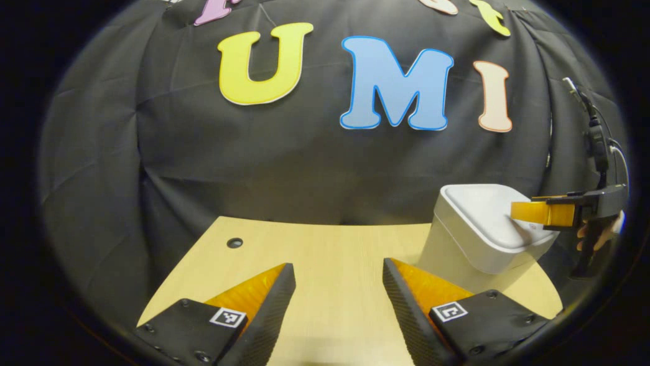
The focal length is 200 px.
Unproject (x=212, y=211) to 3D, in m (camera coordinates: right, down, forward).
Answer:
(-0.439, 0.127, 0.681)

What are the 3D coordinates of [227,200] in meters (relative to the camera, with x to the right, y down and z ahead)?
(-0.348, 0.071, 0.652)

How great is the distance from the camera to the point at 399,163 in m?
0.555

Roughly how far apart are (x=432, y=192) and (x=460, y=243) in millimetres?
385

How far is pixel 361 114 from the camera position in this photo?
1.658 feet

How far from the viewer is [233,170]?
60.3 cm

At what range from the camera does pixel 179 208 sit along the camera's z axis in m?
0.692

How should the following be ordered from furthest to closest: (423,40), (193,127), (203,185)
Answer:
(203,185) → (193,127) → (423,40)

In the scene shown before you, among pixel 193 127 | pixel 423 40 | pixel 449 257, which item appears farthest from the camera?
pixel 193 127

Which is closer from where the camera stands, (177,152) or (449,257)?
(449,257)

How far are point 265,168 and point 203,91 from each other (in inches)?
14.70

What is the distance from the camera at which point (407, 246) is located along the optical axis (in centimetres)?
55.0

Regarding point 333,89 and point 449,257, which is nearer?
point 449,257

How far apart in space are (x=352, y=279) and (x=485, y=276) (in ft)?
1.089

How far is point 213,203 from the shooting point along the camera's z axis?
66.4 cm

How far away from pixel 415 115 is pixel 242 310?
1.911 feet

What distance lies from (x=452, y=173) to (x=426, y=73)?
0.365 m

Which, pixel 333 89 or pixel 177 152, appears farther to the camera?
pixel 177 152

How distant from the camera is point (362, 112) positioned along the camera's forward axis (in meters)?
0.503

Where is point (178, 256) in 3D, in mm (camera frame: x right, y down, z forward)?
(-775, 442, 773)

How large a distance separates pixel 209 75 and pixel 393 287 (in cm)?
73.1

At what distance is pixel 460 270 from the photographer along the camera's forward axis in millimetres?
224

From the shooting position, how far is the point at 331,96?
49.8cm
